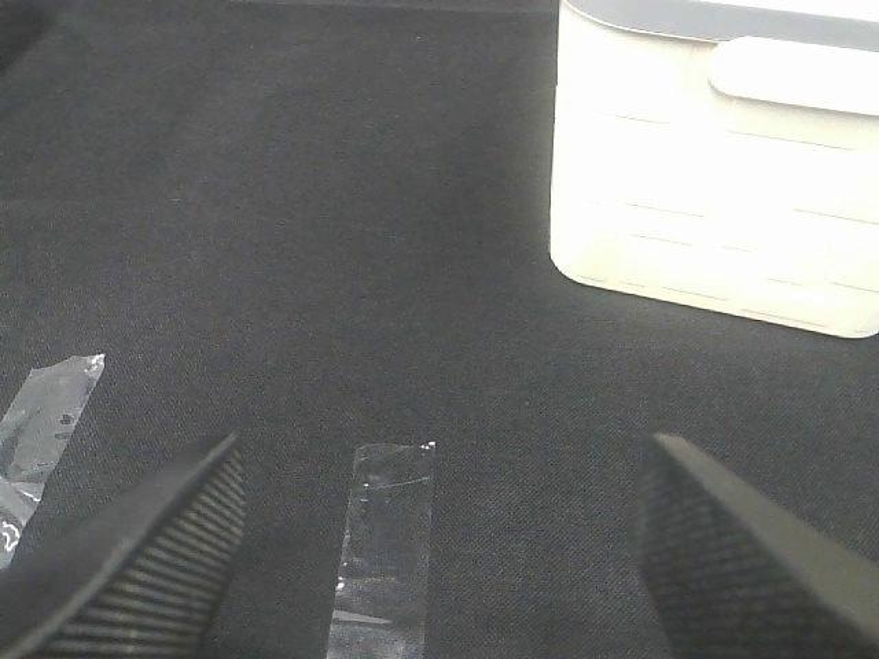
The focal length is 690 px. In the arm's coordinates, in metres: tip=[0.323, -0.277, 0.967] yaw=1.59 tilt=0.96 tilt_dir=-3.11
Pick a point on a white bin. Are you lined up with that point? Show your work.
White bin: pixel (714, 177)
Spot straight below the gripper: below the picture
Error right in the picture ≈ 0.145 m
Error up in the picture ≈ 0.214 m
Picture right, in the arm's axes = (cos(yaw), sin(yaw)) = (cos(1.59), sin(1.59)) = (-0.019, 1.000)
Picture up, in the arm's axes = (-sin(yaw), cos(yaw)) = (-1.000, -0.019)
Move = error right * picture right + error up * picture up = 0.145 * (-0.019, 1.000) + 0.214 * (-1.000, -0.019) = (-0.217, 0.141) m
Target = tip + move = (0.323, -0.277) + (-0.217, 0.141) = (0.106, -0.136) m
Distance to move = sqrt((-0.217)^2 + 0.141^2) = 0.259 m
Lined up (within 0.02 m)? 0.259 >= 0.02, so no
